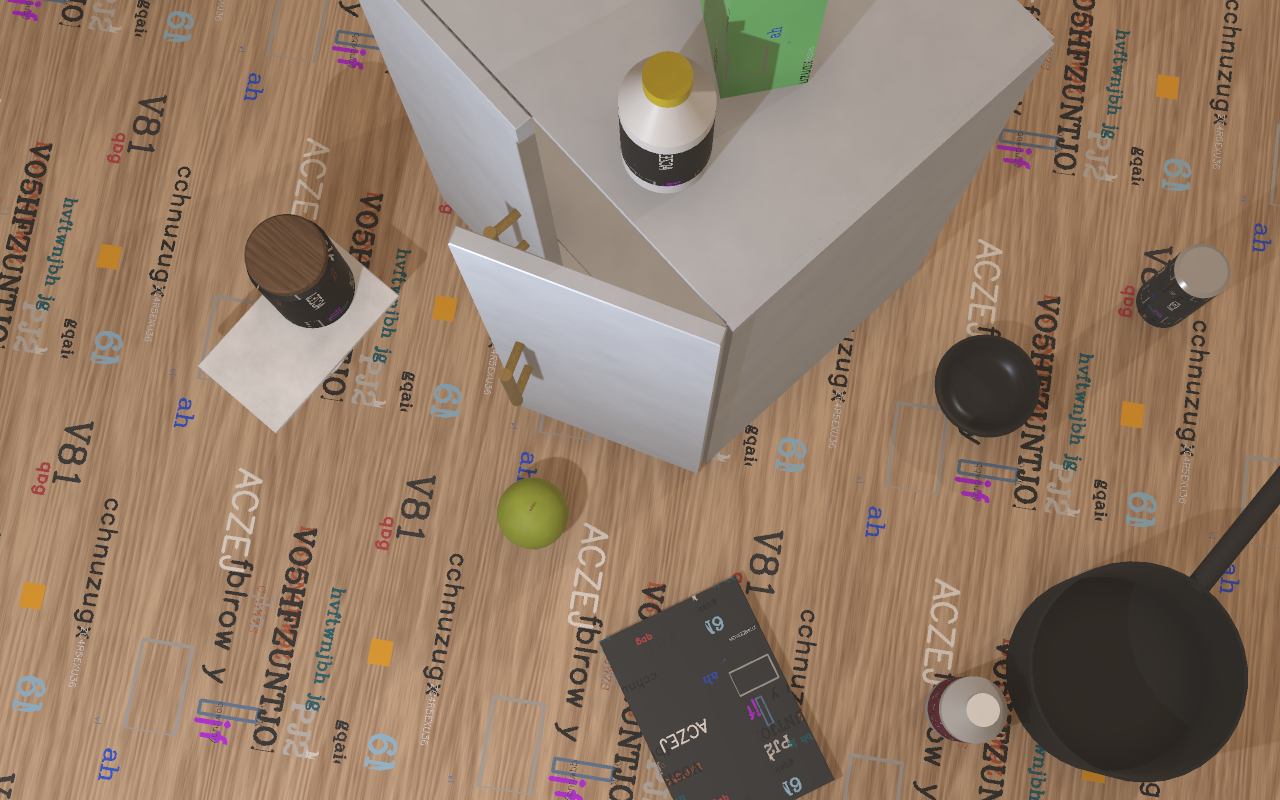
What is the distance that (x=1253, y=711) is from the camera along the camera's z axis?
62.89 inches

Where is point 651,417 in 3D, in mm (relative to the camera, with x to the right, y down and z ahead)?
(10, 15, 1422)

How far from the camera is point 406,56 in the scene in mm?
1227

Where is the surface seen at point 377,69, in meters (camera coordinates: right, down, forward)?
(-0.278, -0.350, 1.727)

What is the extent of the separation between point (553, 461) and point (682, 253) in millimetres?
614

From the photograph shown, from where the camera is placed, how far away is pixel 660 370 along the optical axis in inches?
47.48

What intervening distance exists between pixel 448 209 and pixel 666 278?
0.408 m

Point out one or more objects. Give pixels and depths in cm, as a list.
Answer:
- bottle (666, 122): 97.2 cm
- jar (299, 270): 147.4 cm

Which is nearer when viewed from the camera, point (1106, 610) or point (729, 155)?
point (729, 155)

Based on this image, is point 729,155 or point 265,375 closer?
point 729,155

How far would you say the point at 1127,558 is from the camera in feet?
5.334

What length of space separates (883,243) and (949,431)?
425mm

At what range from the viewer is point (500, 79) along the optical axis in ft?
3.575

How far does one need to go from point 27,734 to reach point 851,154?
40.72 inches

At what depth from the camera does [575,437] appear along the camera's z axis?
1.653 metres

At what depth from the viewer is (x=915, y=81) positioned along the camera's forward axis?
108.7 centimetres

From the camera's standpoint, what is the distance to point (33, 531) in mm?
1641
